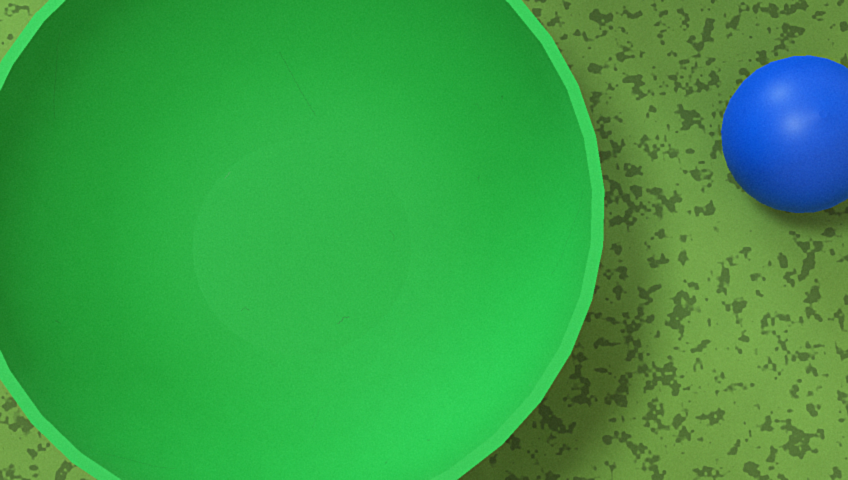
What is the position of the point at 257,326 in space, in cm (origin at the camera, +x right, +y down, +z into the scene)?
(-4.6, 2.4, 39.2)

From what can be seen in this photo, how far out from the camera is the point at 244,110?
0.400 meters

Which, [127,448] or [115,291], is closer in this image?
[127,448]

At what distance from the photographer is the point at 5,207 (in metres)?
0.355

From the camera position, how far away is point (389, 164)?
400mm

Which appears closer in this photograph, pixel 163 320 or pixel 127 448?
pixel 127 448

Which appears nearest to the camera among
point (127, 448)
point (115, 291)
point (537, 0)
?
point (127, 448)

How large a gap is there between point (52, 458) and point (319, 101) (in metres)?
0.124

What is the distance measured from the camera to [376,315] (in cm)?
39.3

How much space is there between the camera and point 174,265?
1.292 feet

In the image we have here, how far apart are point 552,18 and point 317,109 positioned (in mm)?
74

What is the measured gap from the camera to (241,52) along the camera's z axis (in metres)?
0.392

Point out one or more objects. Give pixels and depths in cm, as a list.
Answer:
- bowl (290,233): 39.7 cm

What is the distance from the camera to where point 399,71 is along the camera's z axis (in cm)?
39.2

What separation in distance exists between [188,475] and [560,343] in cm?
9.9

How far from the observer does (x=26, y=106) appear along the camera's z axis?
1.172ft

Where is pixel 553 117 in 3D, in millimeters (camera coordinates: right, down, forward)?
(33, -31, 359)
